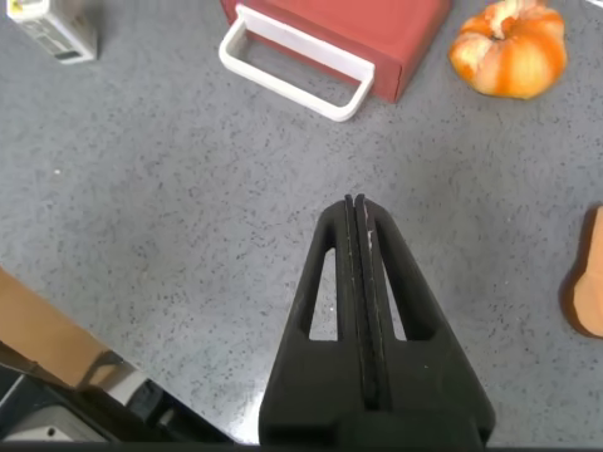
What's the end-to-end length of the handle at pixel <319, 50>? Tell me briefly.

About 152 mm, I think.

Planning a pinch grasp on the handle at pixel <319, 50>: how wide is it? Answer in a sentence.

I'd say 59 mm.

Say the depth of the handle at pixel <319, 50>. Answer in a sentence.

The handle at pixel <319, 50> sits about 381 mm away.

